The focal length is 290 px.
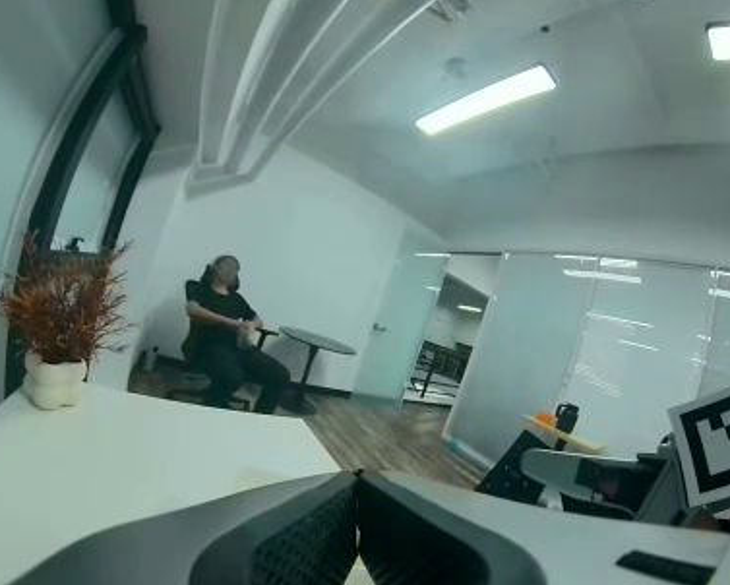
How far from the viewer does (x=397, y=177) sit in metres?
3.68

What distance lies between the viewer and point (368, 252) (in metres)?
3.54

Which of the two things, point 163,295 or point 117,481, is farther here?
point 163,295

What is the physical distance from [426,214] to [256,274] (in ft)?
7.88

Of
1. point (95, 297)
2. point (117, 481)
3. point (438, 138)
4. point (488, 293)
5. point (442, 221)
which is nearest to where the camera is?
point (117, 481)

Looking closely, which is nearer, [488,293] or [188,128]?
[188,128]

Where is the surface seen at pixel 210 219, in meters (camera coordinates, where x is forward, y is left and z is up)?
(2.635, 1.498, 0.730)

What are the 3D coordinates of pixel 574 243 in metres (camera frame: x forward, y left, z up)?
(2.603, -2.103, 0.535)

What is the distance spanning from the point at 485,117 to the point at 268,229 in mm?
2460

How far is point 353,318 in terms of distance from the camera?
11.427 feet

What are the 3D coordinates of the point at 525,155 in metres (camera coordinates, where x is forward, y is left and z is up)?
(2.952, -1.797, 1.566)

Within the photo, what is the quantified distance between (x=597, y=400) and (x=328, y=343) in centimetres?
257.0

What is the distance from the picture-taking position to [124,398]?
466mm

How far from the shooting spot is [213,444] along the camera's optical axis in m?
0.45

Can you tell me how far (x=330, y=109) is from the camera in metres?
3.15

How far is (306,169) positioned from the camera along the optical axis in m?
3.09

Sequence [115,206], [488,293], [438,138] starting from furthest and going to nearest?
[488,293]
[438,138]
[115,206]

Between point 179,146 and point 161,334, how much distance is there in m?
1.73

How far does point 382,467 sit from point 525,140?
3.44 metres

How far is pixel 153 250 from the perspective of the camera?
1.60 meters

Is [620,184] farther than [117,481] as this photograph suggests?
Yes

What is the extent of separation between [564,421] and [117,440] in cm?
259.5

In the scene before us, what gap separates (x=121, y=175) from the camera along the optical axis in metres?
1.39
